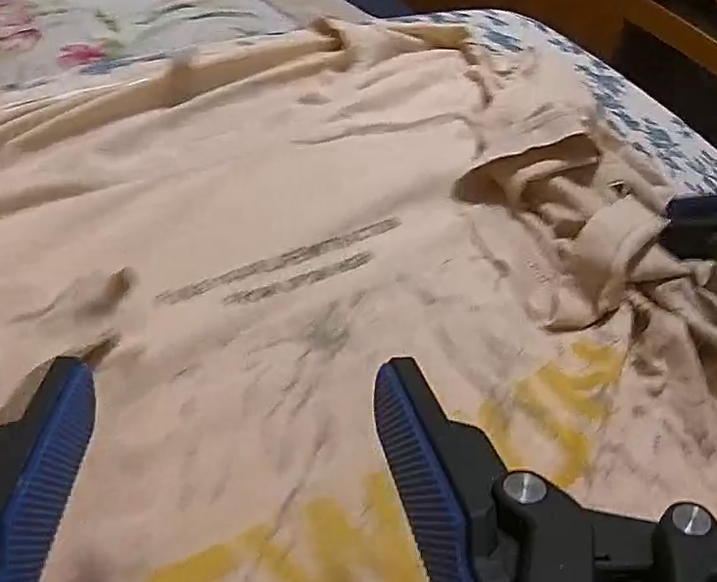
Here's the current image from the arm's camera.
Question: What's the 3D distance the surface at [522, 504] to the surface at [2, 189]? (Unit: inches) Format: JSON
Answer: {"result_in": 9.0}

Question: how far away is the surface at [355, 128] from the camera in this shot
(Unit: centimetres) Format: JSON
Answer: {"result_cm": 29.6}

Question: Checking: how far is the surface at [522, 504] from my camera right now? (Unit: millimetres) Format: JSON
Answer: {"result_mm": 80}

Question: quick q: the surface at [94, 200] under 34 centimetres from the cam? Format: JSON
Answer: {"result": true}

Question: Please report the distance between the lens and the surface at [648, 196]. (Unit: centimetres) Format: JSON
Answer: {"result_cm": 29.4}

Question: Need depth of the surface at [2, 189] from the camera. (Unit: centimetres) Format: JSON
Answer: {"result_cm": 21.6}

